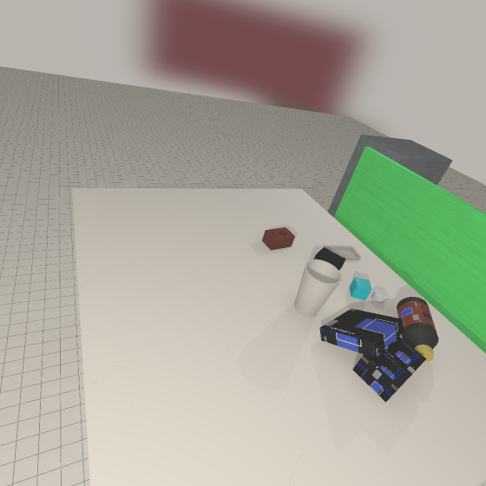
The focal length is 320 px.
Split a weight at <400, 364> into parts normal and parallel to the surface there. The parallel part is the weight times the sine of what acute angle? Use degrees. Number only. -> 0
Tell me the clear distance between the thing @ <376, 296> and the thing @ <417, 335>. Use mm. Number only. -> 28
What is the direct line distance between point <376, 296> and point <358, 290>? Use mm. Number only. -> 49
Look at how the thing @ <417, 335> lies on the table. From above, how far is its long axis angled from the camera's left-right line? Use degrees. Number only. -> 74
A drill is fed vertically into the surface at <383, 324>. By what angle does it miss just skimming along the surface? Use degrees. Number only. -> 56
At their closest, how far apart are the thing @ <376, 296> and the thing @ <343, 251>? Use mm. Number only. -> 122
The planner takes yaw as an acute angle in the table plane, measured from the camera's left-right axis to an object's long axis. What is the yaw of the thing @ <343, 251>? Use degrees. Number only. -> 14
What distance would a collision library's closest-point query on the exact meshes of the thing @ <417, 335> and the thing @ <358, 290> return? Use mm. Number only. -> 59
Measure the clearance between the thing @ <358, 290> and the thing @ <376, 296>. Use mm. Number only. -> 18
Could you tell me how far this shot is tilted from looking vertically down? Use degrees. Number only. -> 56
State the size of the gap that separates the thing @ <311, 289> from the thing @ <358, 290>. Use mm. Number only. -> 99
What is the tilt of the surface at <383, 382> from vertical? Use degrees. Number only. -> 0
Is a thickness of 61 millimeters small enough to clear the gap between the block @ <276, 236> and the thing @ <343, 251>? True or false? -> True.
